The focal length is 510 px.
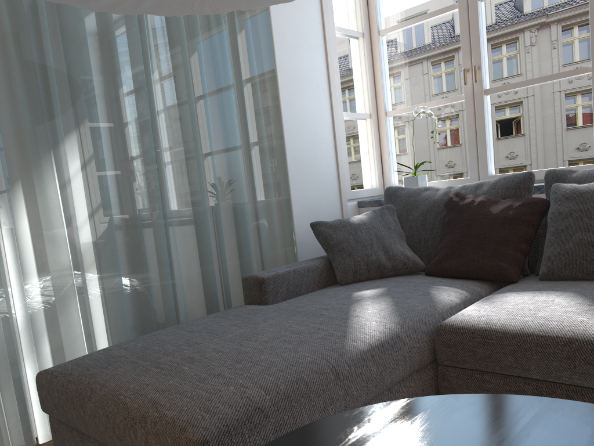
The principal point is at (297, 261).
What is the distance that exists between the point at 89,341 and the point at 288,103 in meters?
1.67

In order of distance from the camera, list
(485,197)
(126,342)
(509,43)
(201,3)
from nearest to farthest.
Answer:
1. (201,3)
2. (126,342)
3. (485,197)
4. (509,43)

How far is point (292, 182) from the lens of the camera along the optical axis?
2947 mm

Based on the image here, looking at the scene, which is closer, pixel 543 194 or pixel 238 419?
pixel 238 419

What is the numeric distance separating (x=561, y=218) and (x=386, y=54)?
39535 millimetres

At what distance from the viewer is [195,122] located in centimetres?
246

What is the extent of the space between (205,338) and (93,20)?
1387 mm

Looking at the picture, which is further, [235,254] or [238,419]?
[235,254]

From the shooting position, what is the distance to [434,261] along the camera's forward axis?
2441 mm

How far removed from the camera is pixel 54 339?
6.54 ft

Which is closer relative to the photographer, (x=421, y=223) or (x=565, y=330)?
(x=565, y=330)

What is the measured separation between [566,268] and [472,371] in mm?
668

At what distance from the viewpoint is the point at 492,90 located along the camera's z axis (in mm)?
3001

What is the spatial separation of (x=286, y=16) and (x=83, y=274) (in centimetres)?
184

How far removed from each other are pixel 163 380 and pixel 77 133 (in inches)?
45.7

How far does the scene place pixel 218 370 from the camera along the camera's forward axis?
4.75ft

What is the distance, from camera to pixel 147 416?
1.28 meters

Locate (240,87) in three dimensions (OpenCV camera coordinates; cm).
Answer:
(-29, -90, 266)

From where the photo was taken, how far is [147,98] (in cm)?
227

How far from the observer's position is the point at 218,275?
2571mm

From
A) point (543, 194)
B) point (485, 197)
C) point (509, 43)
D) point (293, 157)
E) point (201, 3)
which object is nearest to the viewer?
point (201, 3)

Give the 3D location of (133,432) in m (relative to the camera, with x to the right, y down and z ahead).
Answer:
(-0.41, 0.43, 1.29)

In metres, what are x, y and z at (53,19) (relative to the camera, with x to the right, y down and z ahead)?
(-0.94, -0.93, 1.98)
